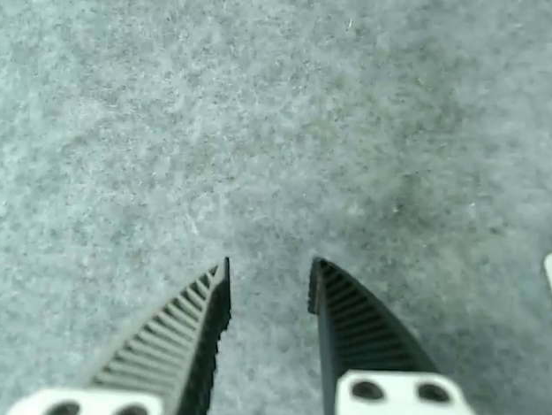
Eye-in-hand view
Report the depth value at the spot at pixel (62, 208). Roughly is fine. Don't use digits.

One hundred sixty millimetres.

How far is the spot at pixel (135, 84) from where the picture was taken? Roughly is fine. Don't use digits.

One hundred sixty-eight millimetres.

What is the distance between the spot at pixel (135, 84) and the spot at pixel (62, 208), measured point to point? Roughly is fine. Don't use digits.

Fifty-nine millimetres.

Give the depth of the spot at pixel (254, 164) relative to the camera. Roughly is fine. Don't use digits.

One hundred fifty-six millimetres.

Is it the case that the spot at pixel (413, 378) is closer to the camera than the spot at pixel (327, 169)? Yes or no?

Yes.

